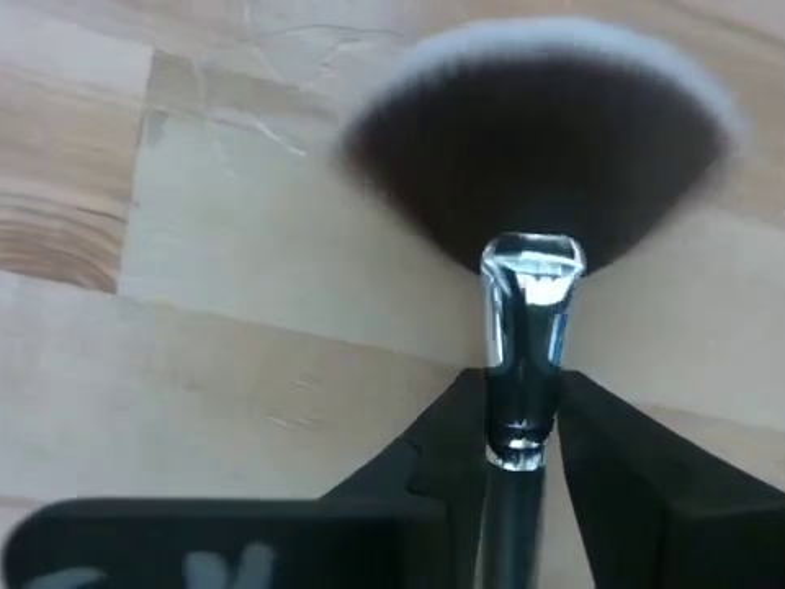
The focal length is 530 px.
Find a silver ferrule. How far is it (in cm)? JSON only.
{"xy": [532, 264], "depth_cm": 9.0}
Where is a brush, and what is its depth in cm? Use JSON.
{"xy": [543, 128], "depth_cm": 9.7}
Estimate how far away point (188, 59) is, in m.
0.09
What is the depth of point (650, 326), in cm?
11.1
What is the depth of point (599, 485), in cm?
8.0
